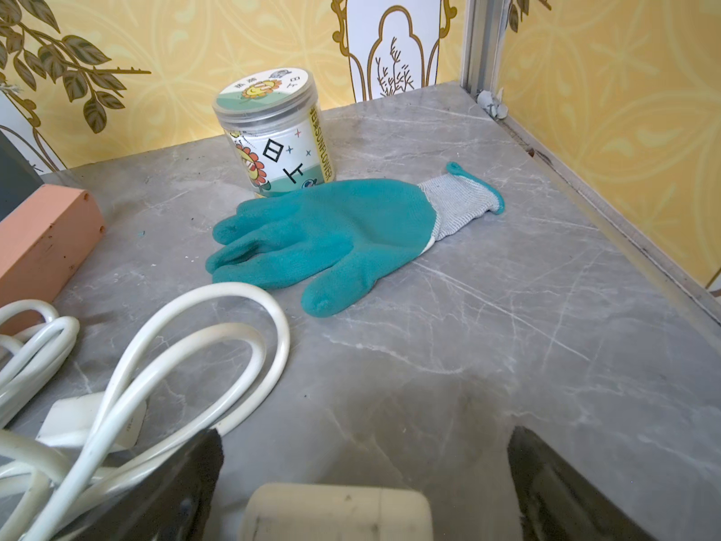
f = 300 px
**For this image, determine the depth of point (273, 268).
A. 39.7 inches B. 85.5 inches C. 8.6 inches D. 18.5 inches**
C.

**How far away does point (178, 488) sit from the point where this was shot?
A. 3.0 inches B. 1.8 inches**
A.

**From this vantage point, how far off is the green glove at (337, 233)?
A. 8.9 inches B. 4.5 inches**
A.

